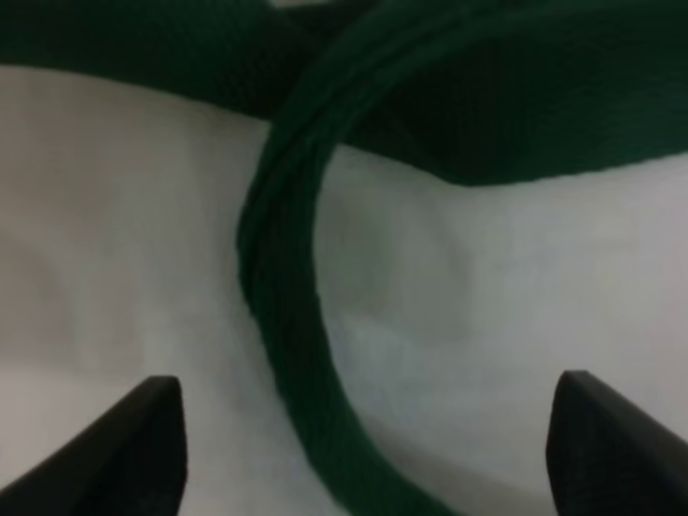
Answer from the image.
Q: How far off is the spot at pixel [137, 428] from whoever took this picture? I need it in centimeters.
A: 9.9
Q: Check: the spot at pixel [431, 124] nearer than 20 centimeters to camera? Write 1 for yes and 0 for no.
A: 1
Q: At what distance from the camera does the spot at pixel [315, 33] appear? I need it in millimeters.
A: 144
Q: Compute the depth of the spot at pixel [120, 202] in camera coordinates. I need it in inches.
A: 6.3
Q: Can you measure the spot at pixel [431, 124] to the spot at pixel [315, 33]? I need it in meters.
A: 0.033
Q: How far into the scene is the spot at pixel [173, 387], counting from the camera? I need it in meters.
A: 0.114
